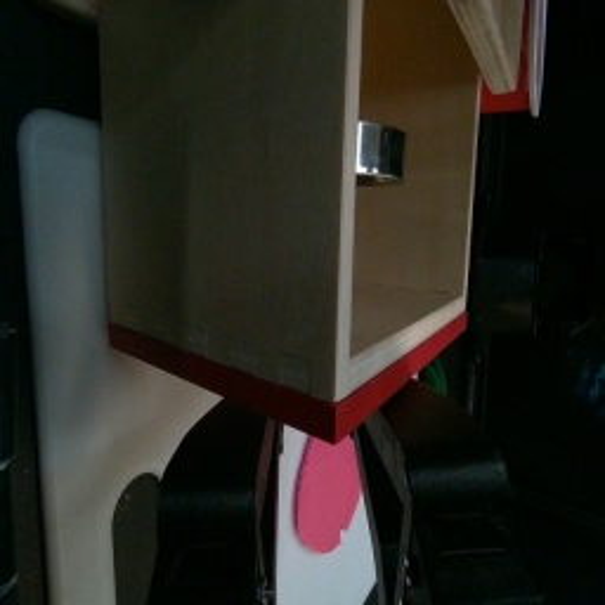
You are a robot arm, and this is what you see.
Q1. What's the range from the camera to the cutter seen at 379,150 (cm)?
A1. 10.1 cm

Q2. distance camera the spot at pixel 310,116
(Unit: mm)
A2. 64 mm

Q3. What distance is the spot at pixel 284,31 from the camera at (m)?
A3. 0.065 m

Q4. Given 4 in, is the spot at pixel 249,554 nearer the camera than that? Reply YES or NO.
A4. YES

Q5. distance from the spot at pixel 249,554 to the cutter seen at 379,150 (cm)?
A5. 8.0 cm

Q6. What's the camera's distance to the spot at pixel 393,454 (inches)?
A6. 3.2 in

